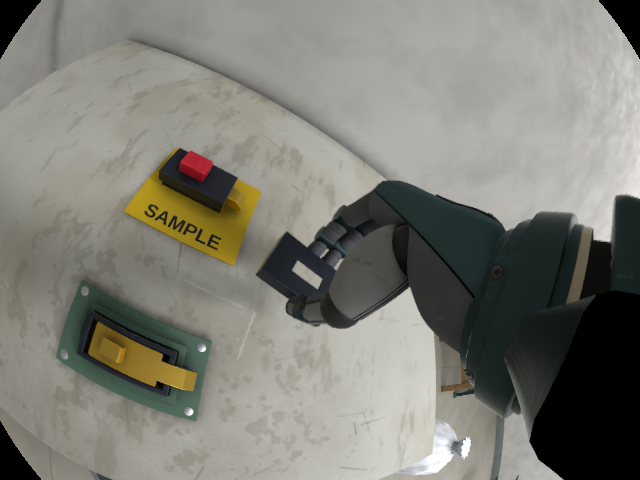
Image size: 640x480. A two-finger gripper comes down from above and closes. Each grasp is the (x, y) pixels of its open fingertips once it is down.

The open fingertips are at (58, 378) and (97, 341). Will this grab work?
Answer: No

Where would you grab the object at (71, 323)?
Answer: [[120, 403], [145, 304]]

